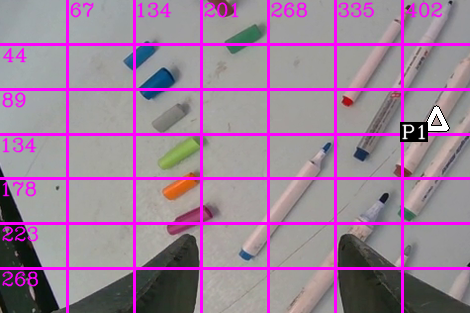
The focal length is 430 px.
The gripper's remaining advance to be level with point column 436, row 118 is 14.6 cm.
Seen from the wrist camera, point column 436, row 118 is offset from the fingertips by 11.7 cm to the right.
